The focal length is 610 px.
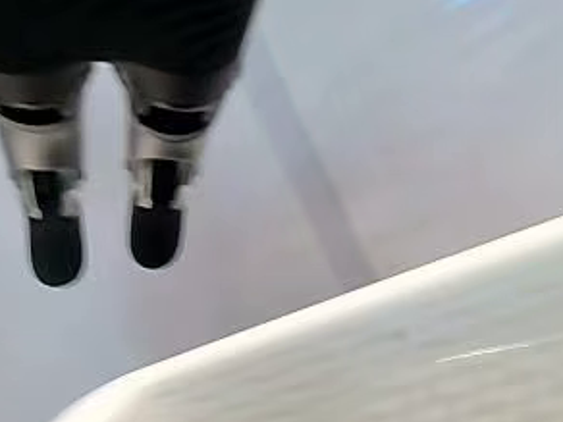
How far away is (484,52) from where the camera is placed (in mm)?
574

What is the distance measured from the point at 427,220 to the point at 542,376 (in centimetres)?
38.3

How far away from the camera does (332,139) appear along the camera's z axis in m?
0.681

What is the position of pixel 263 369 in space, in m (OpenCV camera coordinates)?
(-0.008, 0.072, 0.270)

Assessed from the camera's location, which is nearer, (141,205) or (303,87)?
(141,205)

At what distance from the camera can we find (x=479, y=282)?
25.6cm

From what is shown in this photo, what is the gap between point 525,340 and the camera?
25.3cm

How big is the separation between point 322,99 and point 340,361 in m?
0.452

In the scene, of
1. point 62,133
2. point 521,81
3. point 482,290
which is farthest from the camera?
point 521,81

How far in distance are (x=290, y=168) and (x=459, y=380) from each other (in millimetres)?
480

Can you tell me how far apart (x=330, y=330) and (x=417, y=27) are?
1.374 feet

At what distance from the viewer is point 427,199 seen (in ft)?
2.052

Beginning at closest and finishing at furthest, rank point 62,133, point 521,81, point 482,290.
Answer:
point 62,133 < point 482,290 < point 521,81

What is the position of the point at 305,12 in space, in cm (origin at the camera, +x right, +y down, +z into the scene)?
(2.4, -20.9, 67.0)

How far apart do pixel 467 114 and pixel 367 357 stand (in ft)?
1.255

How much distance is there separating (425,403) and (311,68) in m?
0.482

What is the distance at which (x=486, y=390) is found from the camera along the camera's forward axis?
0.845ft

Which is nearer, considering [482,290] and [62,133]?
[62,133]

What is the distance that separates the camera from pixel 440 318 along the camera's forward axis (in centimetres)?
26.1

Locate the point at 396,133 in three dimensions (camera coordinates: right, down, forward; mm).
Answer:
(115, -77, 636)

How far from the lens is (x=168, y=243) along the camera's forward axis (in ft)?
0.670

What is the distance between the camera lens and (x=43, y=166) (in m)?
0.163

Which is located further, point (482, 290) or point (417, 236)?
point (417, 236)
